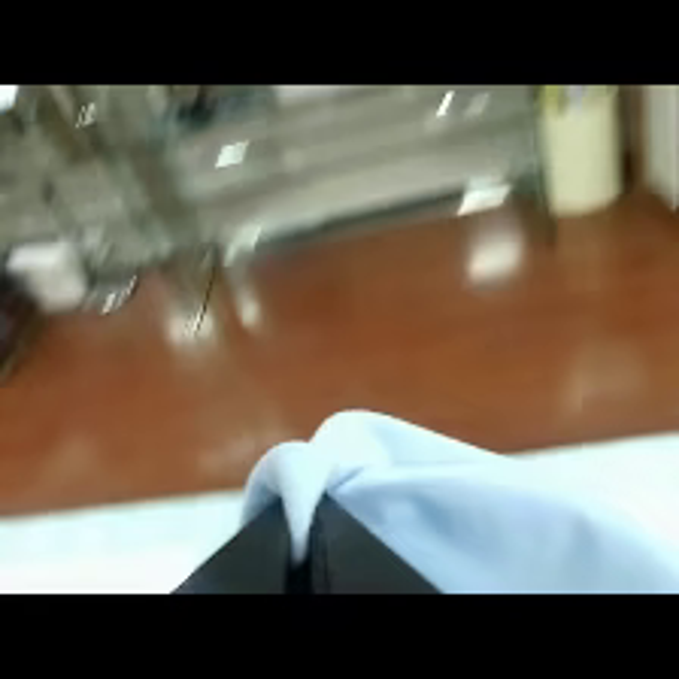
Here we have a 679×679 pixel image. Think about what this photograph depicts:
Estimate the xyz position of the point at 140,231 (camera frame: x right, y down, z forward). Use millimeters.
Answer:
(-301, -287, 1361)

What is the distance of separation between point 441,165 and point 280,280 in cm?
39.3

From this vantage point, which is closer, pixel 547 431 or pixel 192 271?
pixel 547 431

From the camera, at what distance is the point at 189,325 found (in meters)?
1.201

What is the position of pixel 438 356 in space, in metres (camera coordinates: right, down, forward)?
(0.196, -0.030, 0.952)

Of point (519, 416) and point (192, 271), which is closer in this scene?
point (519, 416)

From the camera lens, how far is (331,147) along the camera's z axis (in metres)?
1.307

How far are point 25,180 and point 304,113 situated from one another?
1.731ft

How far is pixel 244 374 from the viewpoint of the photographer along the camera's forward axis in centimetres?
104.3

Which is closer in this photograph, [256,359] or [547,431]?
[547,431]

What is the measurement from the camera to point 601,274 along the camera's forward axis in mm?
992

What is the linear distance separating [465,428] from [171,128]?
0.798 metres

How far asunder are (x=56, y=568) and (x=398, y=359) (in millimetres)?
518

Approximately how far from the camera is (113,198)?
4.311ft

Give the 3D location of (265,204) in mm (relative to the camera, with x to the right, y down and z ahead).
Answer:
(-58, -342, 1366)

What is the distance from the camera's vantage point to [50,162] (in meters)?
1.265

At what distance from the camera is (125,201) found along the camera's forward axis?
1323 millimetres

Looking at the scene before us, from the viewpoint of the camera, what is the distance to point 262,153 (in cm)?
130.6

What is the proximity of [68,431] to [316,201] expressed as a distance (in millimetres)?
660

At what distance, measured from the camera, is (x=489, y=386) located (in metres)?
0.875

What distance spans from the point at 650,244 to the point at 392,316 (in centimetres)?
38.5
